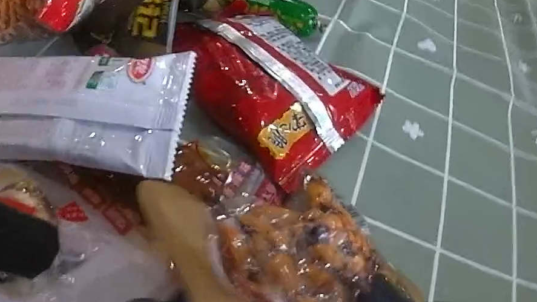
I'd like the real length of the glossy red foil snack bag at (x=290, y=106), please.
=> ~9.2 centimetres
Work out how far the glossy red foil snack bag at (x=290, y=106) is from the camera's viewpoint.
=> ~21.1 centimetres
